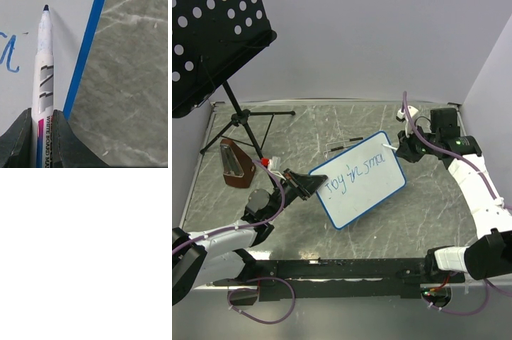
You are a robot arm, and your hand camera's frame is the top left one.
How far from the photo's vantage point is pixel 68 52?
183 mm

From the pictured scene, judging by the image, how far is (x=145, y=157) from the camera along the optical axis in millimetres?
386

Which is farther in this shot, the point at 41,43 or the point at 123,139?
the point at 123,139

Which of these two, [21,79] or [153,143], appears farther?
[153,143]

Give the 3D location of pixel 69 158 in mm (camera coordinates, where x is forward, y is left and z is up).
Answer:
(86, 5, -23)

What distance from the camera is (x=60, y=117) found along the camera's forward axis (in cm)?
13.2

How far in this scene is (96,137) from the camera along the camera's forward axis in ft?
1.245

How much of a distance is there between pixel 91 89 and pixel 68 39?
0.208 metres

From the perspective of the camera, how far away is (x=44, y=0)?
0.160 m

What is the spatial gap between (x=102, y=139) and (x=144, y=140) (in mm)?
57

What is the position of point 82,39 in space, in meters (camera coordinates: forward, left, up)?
(0.177, 0.001, 0.029)

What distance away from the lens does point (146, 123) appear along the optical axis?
387 mm

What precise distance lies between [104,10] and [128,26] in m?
0.040

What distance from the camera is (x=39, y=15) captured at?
0.166 metres

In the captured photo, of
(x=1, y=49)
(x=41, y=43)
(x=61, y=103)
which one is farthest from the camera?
(x=61, y=103)

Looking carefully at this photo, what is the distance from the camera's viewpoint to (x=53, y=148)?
0.099 metres

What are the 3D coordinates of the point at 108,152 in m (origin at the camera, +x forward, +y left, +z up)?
(0.381, -0.032, -0.093)

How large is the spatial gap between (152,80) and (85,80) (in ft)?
0.300

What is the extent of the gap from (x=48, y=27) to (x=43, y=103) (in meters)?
0.045

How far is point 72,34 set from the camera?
0.175 meters

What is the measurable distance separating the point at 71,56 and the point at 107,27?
21.1 cm

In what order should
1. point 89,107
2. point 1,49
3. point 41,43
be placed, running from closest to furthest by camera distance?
point 41,43
point 1,49
point 89,107

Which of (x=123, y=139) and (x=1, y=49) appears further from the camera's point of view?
(x=123, y=139)
